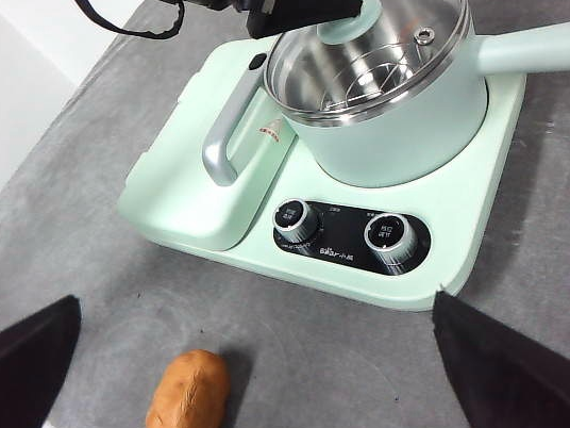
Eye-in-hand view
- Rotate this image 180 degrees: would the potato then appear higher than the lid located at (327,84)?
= yes
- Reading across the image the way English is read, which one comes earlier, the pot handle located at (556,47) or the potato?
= the potato
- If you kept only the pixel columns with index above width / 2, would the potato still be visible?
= no
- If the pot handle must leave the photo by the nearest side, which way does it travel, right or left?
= right
